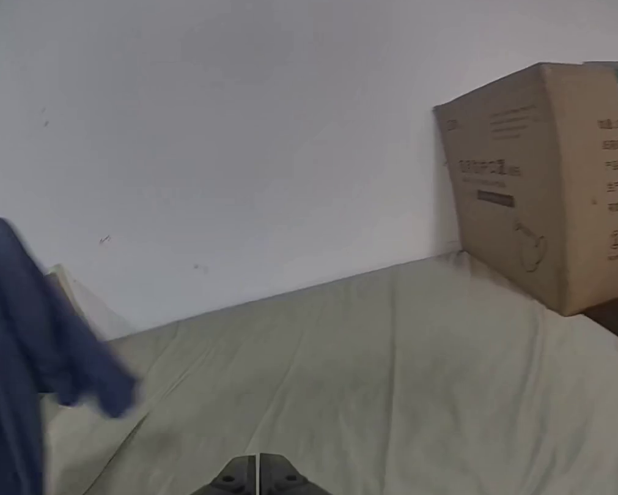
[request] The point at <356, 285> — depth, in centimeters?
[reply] Approximately 109.5 centimeters
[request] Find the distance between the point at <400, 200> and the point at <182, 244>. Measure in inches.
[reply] Approximately 30.5 inches
